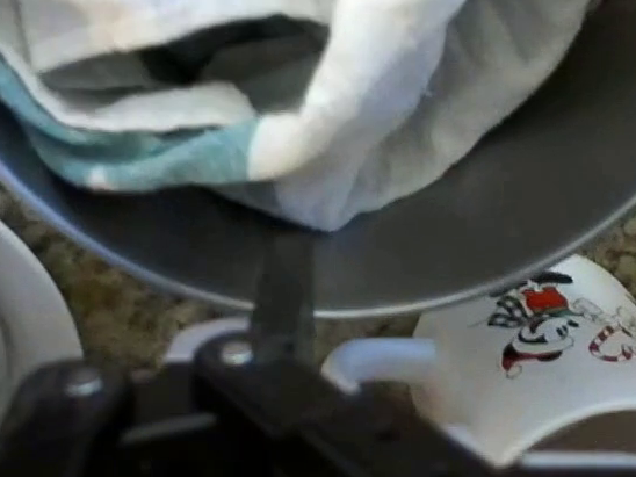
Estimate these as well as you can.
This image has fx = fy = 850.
Input: How much distance separates the camera from the mug at x=561, y=356 in centimetres?
Output: 27.0 cm.
Input: How far from the mug at x=561, y=356 is point x=71, y=472 in centimetres?
Output: They're about 20.4 cm apart.
Input: Please tell me the depth of point x=7, y=232 as seen from the camera. (Unit: centimetres)
Output: That's 31.1 cm.
Input: Pick the nearer of point x=368, y=470 and point x=183, y=167.
Output: Point x=368, y=470 is closer to the camera.
Input: Report the depth value at point x=71, y=472. (Unit: centimetres)
Output: 9.5 cm, roughly.
Input: Which is closest to the camera between point x=2, y=283 and point x=34, y=95?
Output: That's point x=34, y=95.
Input: How far into the scene is point x=507, y=301, counting from the camera in centimetres?
Output: Approximately 30.7 cm.
